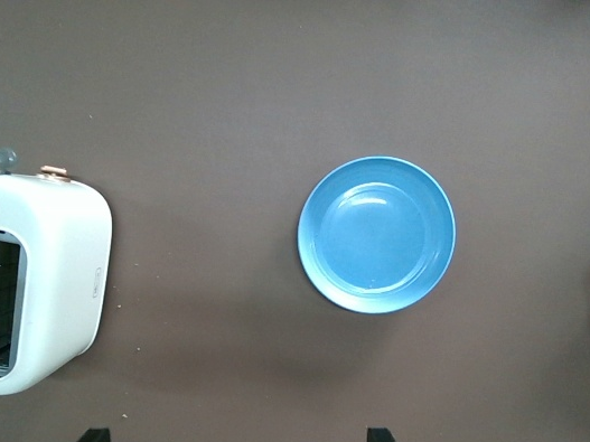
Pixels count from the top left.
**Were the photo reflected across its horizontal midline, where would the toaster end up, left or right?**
left

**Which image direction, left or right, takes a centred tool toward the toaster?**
left

